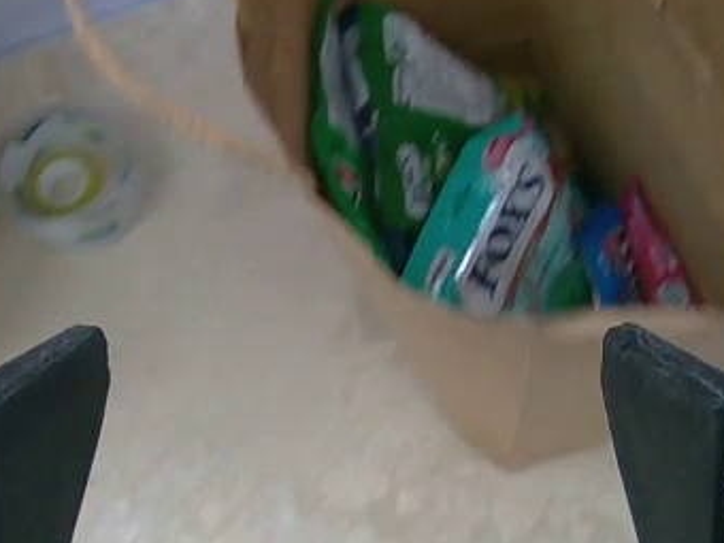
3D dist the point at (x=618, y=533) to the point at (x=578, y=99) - 26.2 cm
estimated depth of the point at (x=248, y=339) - 55.6 cm
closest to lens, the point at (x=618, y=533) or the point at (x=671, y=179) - the point at (x=671, y=179)
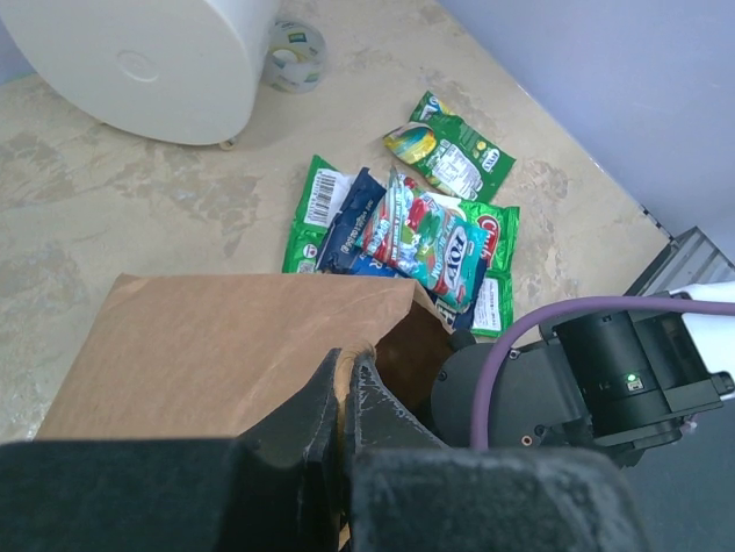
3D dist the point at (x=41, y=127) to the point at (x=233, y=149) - 22.0 cm
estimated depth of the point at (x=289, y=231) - 55.9 cm
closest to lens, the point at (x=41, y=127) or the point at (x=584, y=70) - the point at (x=41, y=127)
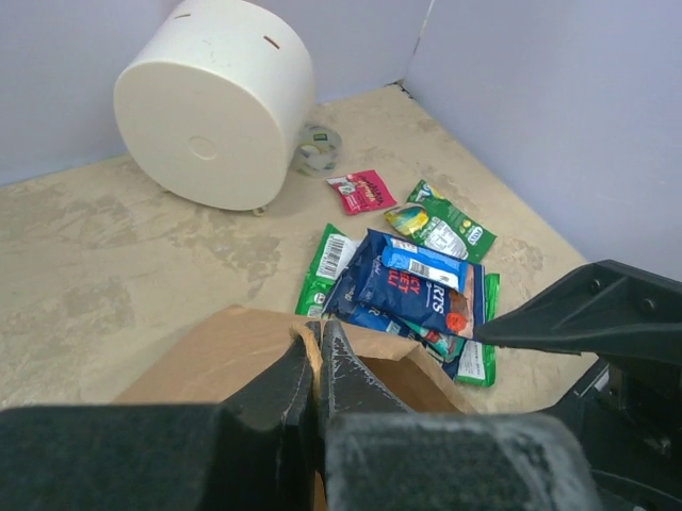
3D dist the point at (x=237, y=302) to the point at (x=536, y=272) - 51.5 cm
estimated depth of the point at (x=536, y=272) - 73.2 cm
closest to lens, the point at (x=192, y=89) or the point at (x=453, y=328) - the point at (x=192, y=89)
